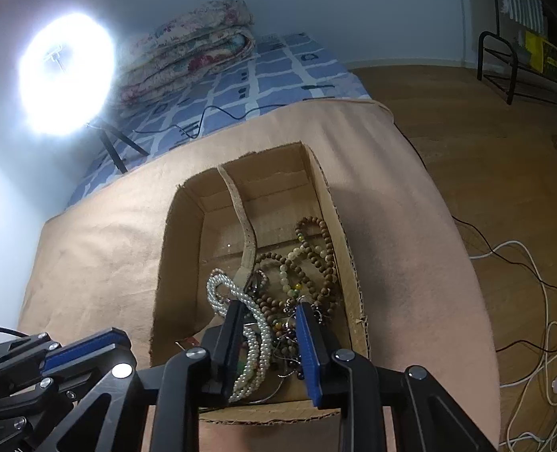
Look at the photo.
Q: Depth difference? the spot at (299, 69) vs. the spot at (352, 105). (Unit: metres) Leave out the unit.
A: 0.226
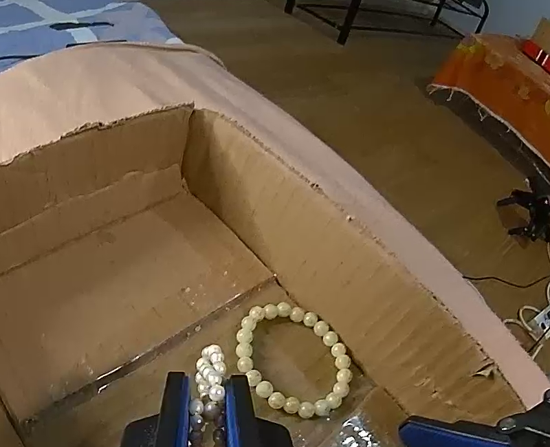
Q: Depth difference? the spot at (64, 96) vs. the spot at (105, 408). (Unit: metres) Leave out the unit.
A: 0.151
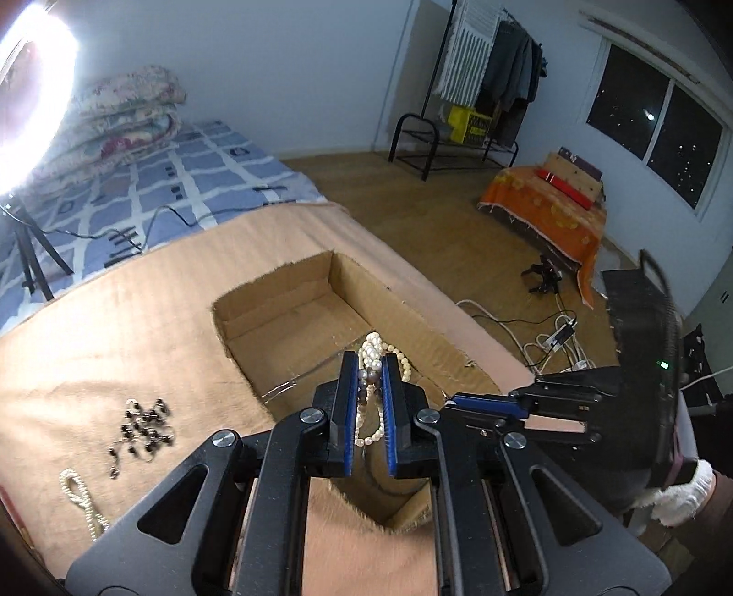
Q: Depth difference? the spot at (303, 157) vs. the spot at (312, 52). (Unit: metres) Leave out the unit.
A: 0.464
